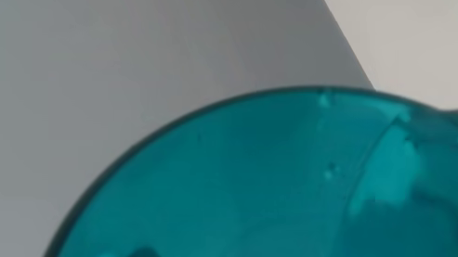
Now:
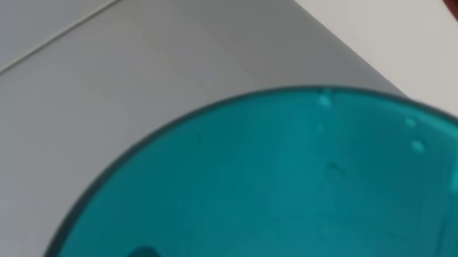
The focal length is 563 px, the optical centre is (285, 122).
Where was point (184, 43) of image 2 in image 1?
out of view
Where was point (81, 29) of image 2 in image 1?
out of view
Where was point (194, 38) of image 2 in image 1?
out of view
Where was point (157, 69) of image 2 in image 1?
out of view
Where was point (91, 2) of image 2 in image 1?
out of view
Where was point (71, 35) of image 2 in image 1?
out of view
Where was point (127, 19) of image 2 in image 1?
out of view
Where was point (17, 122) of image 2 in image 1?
out of view
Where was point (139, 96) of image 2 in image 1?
out of view
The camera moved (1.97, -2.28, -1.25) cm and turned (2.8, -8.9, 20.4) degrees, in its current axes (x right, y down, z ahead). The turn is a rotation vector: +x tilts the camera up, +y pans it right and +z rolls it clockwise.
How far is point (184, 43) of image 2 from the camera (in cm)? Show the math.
Match in image 1: out of view, so can't triangulate
Depth ≈ 42.6 cm
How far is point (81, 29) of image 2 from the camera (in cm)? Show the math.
Match in image 1: out of view, so can't triangulate
Depth ≈ 43.4 cm
